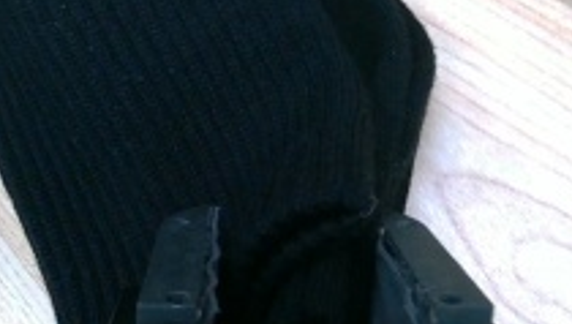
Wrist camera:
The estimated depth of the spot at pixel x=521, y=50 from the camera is 129 millimeters.
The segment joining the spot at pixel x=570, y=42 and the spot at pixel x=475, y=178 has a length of 34 millimeters.
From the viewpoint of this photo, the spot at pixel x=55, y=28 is 110 millimeters away.
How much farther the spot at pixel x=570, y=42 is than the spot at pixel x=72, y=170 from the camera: 21 millimeters.
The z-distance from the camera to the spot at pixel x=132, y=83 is 105 millimeters.
